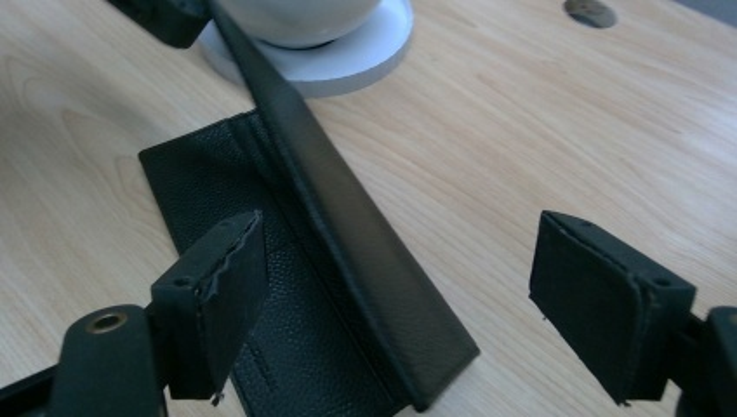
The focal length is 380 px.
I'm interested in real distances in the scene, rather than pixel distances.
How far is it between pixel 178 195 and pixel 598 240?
0.645 ft

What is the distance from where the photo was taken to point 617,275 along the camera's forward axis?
69 millimetres

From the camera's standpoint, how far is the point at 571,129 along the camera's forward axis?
266mm

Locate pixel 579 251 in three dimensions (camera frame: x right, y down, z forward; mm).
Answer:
(45, 9, 80)

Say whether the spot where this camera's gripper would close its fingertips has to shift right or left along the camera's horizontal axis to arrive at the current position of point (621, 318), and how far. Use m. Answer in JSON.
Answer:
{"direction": "right", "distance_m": 0.037}

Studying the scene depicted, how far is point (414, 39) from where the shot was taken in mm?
306

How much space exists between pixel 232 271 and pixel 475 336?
14.6cm

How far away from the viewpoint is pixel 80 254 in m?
0.19

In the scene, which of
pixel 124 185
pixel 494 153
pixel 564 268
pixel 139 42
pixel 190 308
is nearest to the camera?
pixel 190 308

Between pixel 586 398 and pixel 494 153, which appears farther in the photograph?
pixel 494 153

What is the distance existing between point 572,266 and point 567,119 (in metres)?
0.23

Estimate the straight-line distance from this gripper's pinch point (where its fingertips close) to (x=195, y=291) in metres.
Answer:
0.06

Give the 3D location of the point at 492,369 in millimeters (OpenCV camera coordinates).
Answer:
(60, 77, 180)

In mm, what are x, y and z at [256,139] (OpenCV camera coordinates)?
(-66, -41, 225)

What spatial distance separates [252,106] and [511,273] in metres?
0.19

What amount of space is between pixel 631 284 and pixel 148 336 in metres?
0.08

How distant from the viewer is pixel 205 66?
27.0 centimetres

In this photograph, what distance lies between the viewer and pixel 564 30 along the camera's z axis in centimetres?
32.8

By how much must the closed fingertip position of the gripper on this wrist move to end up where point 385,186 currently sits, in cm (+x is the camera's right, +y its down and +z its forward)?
(0.2, -1.9, 11.7)

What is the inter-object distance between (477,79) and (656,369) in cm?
25.6

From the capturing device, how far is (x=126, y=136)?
23.2cm

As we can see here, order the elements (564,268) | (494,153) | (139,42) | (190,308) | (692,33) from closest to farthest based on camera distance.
(190,308) < (564,268) < (494,153) < (139,42) < (692,33)

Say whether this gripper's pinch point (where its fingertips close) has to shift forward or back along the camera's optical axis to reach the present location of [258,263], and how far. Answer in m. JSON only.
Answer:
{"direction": "back", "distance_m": 0.019}

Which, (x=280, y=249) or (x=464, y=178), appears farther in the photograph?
(x=464, y=178)

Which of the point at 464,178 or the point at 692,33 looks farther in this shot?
the point at 692,33

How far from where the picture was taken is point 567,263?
0.08 m

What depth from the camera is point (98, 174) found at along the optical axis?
0.711 feet
